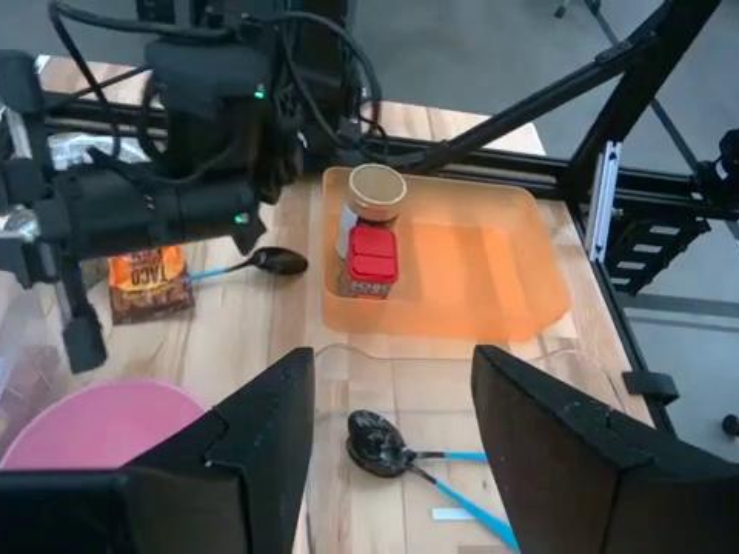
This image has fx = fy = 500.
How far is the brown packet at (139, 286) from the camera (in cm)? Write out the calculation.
Actual span ≈ 7.6 cm
Edge pixels: (110, 292), (188, 277)
Apparent span = sqrt((188 - 110)^2 + (292 - 277)^2) = 79 px
Depth = focal length * actual span / apparent span = 500 * 7.6 / 79 = 48.1 cm
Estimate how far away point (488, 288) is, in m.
0.586
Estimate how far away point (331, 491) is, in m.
0.419
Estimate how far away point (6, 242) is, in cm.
27.5
